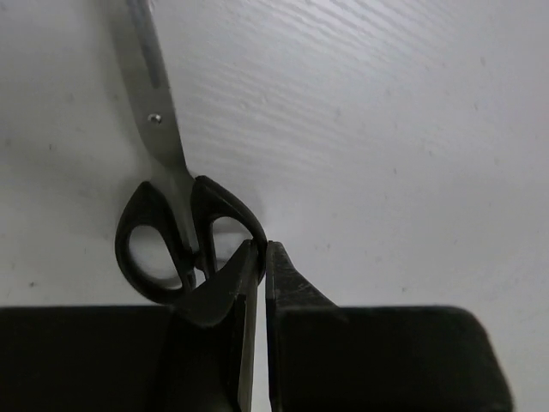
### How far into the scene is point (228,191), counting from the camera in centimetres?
Looks like 14.6 cm.

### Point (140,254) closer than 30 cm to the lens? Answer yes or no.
Yes.

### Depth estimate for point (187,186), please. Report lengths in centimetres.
Its depth is about 14.1 cm.

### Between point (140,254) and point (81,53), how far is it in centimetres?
8.1 cm

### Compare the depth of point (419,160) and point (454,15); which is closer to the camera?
point (454,15)

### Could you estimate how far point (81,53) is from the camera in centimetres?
Somewhere near 11.2 cm.

